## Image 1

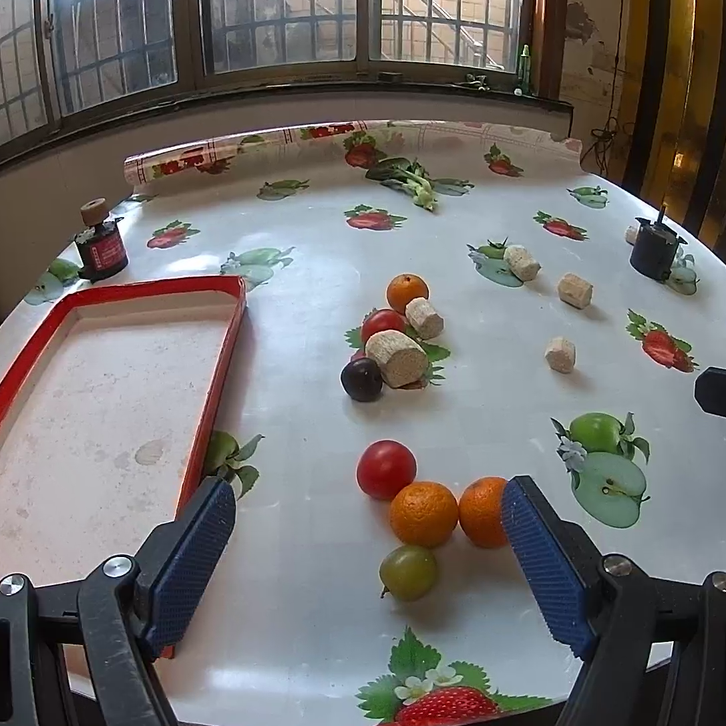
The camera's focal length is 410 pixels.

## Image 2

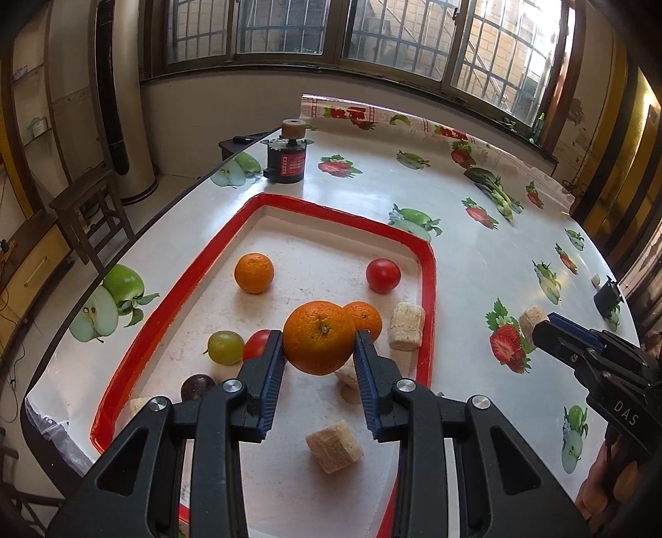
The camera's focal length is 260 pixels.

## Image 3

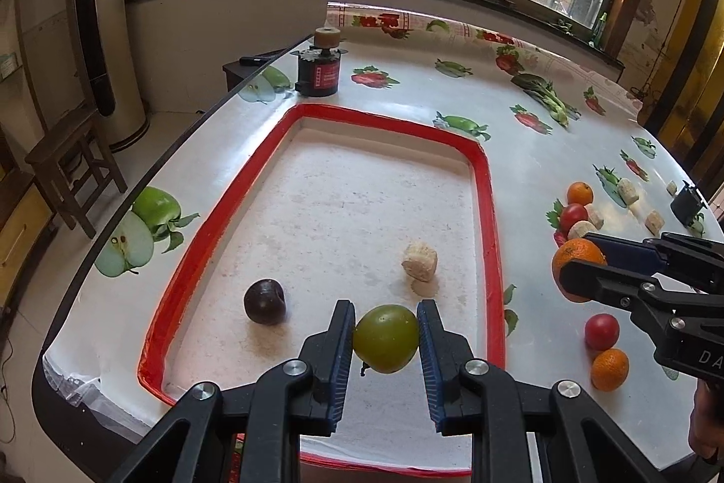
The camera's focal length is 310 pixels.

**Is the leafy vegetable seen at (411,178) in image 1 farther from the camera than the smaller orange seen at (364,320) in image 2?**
Yes

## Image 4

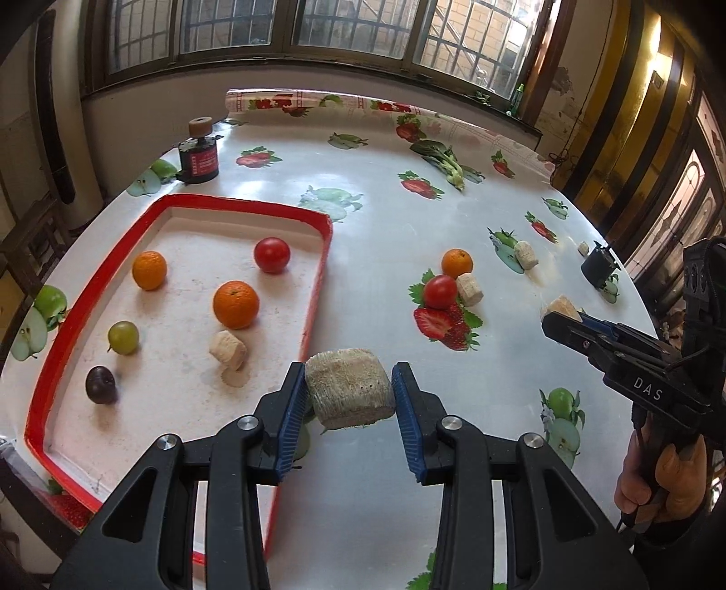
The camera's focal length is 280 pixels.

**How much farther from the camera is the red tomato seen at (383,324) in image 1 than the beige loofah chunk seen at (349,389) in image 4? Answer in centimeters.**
20.2 cm

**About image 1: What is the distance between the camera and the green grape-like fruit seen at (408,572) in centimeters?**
17.3 cm

